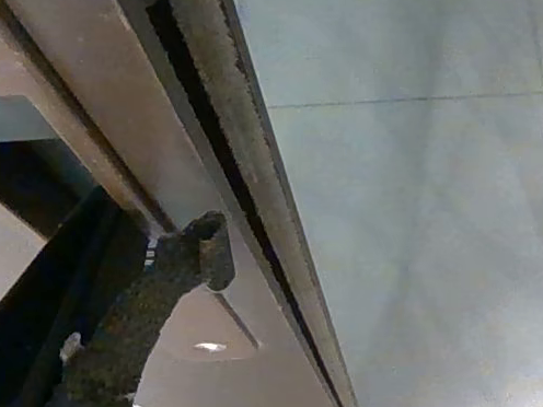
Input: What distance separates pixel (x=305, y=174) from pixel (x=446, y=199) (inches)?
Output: 9.4 in.
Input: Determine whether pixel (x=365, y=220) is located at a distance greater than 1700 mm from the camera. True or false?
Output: False.
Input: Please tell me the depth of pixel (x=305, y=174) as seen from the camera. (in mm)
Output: 1194 mm.
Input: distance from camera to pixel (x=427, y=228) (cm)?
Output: 113.1 cm.
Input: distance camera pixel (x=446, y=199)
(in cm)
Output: 113.8 cm.
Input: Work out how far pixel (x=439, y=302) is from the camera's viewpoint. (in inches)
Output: 43.1 in.
